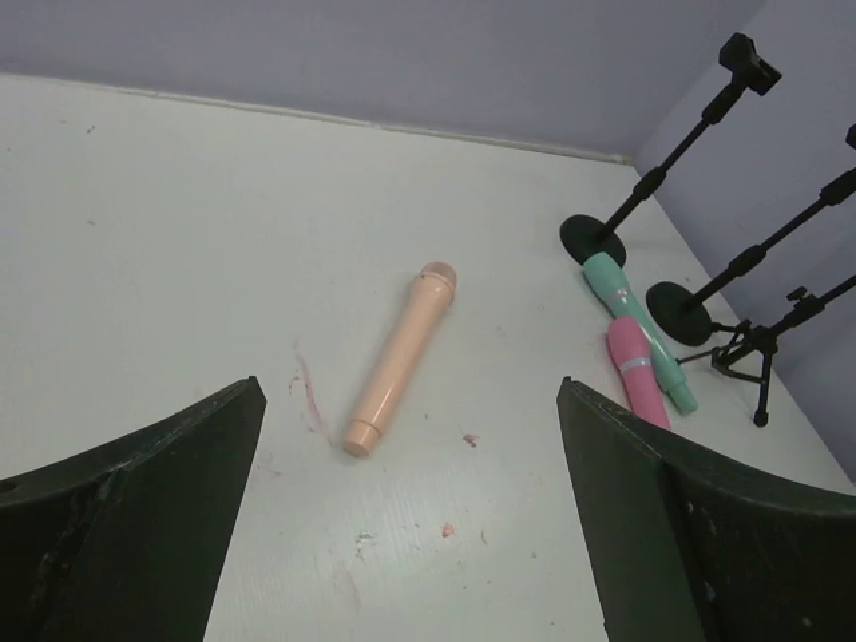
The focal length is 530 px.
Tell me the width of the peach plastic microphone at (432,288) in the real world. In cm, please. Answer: Around 3.5 centimetres
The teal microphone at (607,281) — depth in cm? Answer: Around 69.6 centimetres
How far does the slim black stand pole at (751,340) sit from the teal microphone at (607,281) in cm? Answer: Around 19.6 centimetres
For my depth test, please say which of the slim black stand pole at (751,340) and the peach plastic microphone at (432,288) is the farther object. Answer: The slim black stand pole
